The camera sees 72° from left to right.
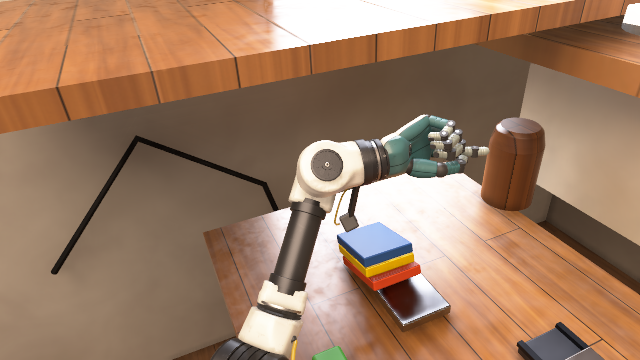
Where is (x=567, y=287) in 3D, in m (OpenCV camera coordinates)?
(0.551, 0.239, 0.976)

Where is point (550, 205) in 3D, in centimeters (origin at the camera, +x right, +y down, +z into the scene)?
(147.2, 16.3, 280.0)

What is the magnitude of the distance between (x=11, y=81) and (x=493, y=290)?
953mm

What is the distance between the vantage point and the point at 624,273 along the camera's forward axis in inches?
95.85

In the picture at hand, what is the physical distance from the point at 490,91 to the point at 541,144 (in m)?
1.086

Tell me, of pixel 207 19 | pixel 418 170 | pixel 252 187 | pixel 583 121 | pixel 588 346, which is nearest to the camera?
pixel 418 170

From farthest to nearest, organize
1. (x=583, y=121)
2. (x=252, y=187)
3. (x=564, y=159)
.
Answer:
(x=252, y=187) → (x=564, y=159) → (x=583, y=121)

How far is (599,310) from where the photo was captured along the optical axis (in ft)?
3.013

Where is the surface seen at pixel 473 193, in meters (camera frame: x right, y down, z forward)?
(0.458, 0.040, 1.307)

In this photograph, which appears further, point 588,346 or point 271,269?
point 271,269

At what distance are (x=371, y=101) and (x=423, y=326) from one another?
3.816ft

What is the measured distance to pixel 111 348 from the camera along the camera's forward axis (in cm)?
193.7

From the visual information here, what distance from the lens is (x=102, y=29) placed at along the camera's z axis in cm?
72.2

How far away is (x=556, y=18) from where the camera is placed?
28.61 inches

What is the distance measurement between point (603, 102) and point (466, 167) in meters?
1.236

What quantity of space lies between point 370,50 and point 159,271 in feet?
5.089

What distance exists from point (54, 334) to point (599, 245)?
2818 millimetres

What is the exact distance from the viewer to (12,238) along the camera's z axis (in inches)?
60.57

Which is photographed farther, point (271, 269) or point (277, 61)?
point (271, 269)

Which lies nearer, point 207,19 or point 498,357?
point 207,19

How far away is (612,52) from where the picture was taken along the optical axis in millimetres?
767

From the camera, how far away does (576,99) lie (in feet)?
3.800

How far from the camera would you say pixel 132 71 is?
1.686ft
